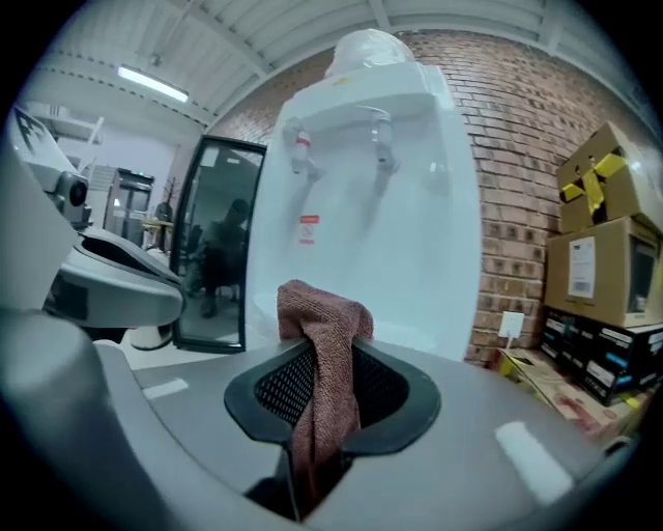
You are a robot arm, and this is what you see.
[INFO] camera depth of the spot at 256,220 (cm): 23.1
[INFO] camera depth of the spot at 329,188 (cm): 20.9
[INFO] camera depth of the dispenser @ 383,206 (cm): 17.5
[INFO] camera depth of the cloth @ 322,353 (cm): 8.5
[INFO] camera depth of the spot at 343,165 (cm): 20.2
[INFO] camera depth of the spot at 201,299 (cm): 58.1
